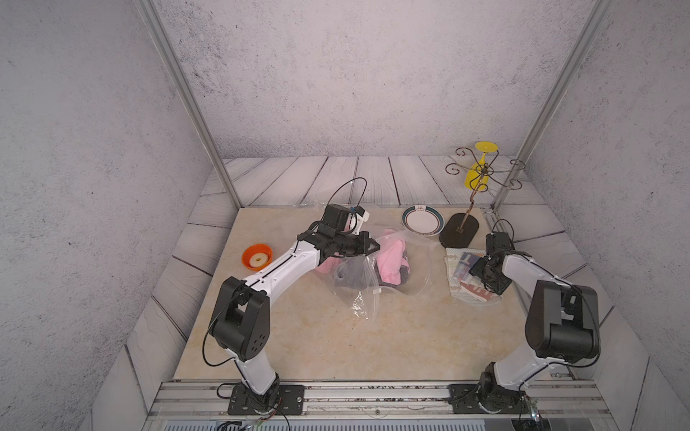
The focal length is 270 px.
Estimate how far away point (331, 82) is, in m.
0.870
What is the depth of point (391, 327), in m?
0.884
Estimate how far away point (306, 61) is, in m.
0.828
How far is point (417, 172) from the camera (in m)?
1.147
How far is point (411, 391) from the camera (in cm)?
76.8
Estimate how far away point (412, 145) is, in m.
1.049
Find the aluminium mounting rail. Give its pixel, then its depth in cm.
(583, 399), 75.6 cm
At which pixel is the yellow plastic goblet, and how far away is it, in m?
(477, 176), 0.891 m
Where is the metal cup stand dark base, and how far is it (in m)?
(464, 227), 1.111 m
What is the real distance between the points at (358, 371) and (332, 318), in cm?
18.1
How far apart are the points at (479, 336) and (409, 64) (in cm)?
88.0
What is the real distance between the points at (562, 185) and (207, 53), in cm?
117.8
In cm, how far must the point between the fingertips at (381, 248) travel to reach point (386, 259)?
7.4
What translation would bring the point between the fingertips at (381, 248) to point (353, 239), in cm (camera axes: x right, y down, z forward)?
-8.4, -3.1, -7.9
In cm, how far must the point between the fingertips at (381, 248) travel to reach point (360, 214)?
12.7
